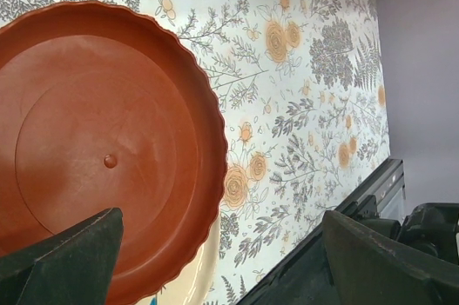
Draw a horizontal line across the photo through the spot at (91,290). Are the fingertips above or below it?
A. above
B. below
A.
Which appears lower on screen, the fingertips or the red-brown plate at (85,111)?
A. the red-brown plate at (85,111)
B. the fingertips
B.
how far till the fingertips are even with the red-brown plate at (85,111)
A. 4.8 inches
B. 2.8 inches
B.
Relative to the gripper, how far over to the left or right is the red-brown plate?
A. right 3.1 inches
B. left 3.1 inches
B.
